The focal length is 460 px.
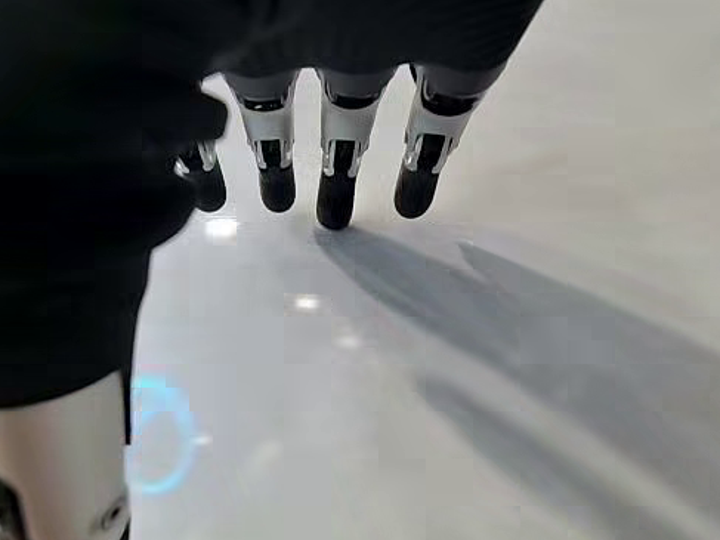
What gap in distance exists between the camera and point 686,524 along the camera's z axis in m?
0.128

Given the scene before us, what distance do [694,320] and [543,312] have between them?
0.040 meters

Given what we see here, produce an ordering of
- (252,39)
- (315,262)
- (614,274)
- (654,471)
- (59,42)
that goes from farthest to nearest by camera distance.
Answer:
(315,262), (614,274), (654,471), (252,39), (59,42)

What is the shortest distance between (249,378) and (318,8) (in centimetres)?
13.6

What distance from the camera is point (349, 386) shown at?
0.540 feet

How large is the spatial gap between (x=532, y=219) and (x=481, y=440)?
0.078 meters

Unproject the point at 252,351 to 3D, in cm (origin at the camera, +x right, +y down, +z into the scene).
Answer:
(-4.3, 3.2, 18.0)

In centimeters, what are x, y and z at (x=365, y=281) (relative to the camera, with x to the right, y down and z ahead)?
(0.2, 0.5, 18.0)

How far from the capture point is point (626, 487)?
5.30 inches

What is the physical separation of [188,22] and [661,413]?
0.502 ft

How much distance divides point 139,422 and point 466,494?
12.9cm

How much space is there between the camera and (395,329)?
0.555ft

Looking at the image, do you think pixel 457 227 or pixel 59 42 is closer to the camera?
pixel 59 42

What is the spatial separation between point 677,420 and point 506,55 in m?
0.112

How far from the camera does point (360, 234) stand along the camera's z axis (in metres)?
0.189

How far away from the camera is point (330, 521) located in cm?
14.8

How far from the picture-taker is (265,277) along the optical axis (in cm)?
19.2

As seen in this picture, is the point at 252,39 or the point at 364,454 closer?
the point at 252,39

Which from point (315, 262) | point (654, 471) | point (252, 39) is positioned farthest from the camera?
point (315, 262)

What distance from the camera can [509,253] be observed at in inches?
6.72

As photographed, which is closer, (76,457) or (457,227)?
(76,457)

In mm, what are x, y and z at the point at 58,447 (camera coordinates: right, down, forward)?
(-38, 22, 53)

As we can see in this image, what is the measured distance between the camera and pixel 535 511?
0.137 metres
